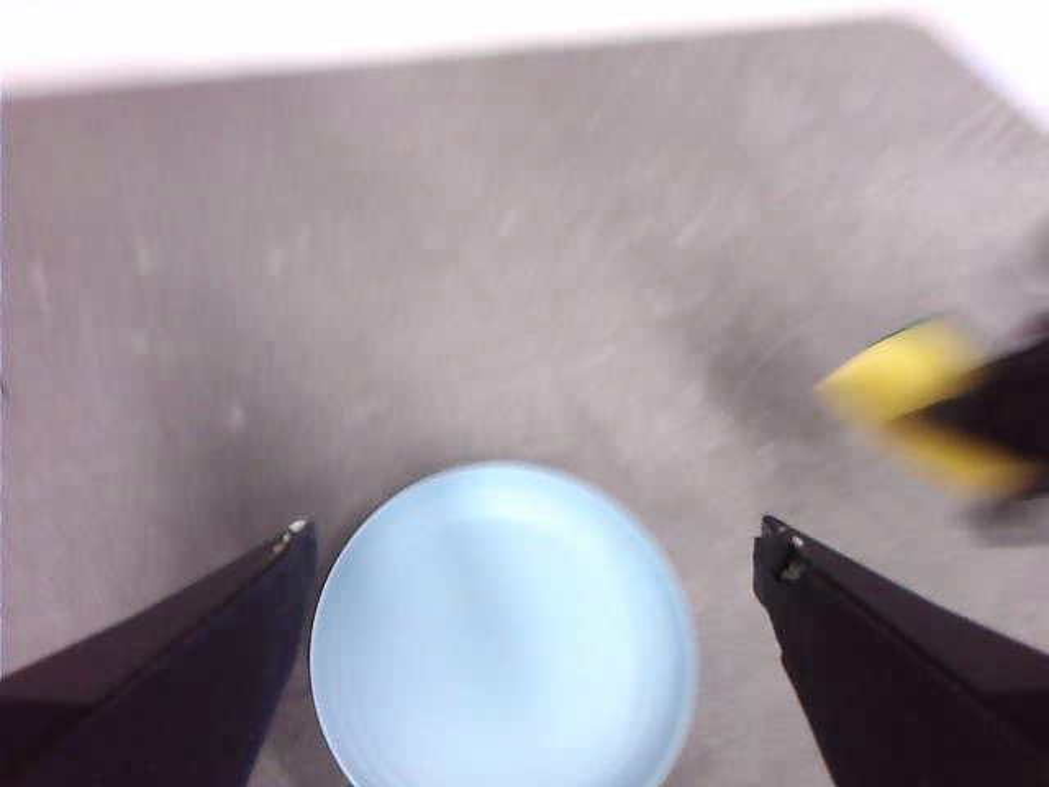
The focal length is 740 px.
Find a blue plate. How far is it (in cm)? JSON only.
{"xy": [504, 643], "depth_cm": 41.5}
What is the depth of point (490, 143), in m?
0.677
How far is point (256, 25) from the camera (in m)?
0.634
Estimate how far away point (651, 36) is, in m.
0.837
